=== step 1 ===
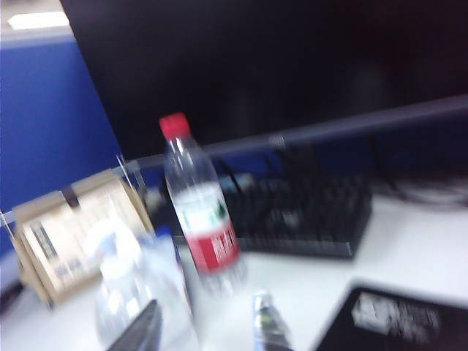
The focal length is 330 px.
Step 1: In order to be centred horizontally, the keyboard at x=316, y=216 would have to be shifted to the left.
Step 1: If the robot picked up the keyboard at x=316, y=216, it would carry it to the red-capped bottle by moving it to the left in the frame.
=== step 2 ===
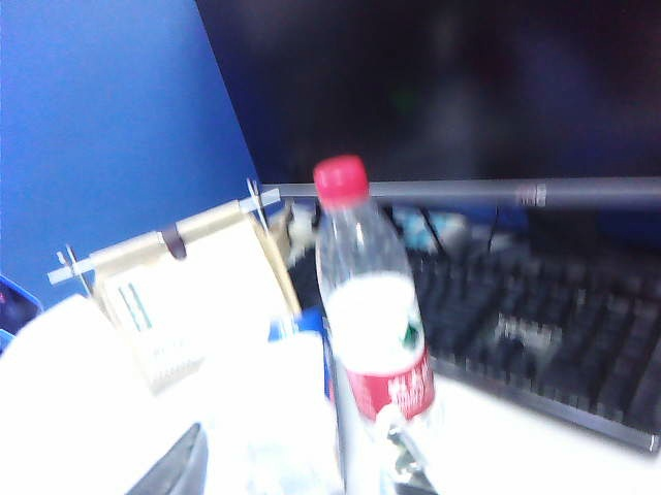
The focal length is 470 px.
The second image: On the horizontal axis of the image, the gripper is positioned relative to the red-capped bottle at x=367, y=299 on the left.
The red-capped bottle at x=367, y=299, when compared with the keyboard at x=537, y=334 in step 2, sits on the left.
